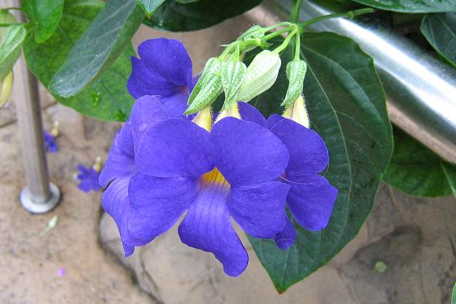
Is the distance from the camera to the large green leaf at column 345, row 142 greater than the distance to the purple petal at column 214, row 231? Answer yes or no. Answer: Yes
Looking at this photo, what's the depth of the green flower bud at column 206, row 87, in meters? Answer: 0.408 meters
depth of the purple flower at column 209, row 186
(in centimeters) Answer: 41.0 centimeters
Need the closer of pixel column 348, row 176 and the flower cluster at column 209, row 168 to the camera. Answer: The flower cluster at column 209, row 168
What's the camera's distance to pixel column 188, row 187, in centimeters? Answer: 39.8 centimeters
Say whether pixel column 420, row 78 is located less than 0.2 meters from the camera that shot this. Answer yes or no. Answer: No
